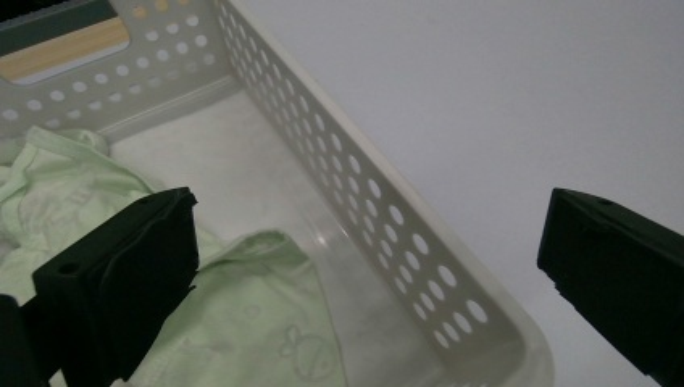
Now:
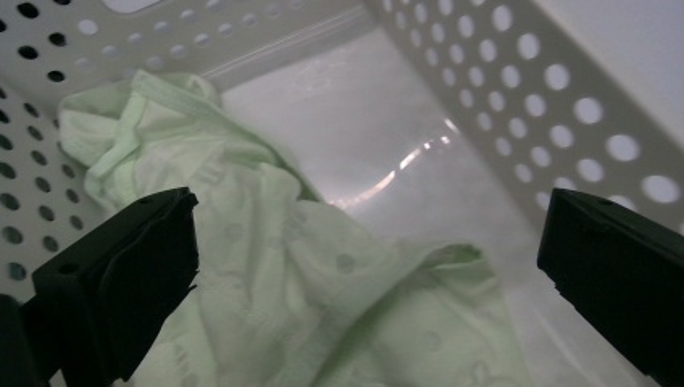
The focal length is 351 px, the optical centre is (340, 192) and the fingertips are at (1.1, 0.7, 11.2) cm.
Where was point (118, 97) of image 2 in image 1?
[16, 150]
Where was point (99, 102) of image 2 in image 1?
out of view
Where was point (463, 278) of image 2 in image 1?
[285, 263]
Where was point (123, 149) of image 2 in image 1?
[12, 187]
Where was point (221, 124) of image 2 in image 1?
[103, 165]
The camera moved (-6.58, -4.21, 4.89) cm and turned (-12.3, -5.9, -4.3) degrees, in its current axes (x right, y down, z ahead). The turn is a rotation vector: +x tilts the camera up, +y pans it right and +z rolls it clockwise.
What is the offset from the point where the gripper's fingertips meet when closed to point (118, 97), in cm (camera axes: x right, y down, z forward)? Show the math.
Same point in image 1: (16, 150)
Lens distortion: small
With the camera's turn undone = (16, 150) rotated by (12.3, 5.9, 4.3) degrees = (69, 55)
Parallax in x = 69 − 118 = -49 px
Pixels from centre = 69 − 340 = -271 px
Depth = (focal length × move right − pixels from centre × move ahead) ÷ parallax = (351 × (-6.58) − (-271) × 4.89) ÷ (-49) = (-2309.58 − (-1325.19)) ÷ (-49) = -984.39 ÷ (-49) = 20.1 cm
Right of the camera ≈ -12.9 cm
Down from the camera ≈ -5.5 cm
Offset = (right, down, depth) − fingertips = (-12.9, -5.5, 20.1) − (1.1, 0.7, 11.2) = (-14.0, -6.2, 8.9) cm
Between the fingers? no
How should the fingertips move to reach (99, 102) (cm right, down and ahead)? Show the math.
Same point in image 1: out of view, so can't triangulate
Depth ≈ 19.4 cm
Right of the camera ≈ -13.5 cm
Down from the camera ≈ -5.1 cm
Offset = (right, down, depth) − fingertips = (-13.5, -5.1, 19.4) − (1.1, 0.7, 11.2) = (-14.6, -5.8, 8.2) cm
Between the fingers? no
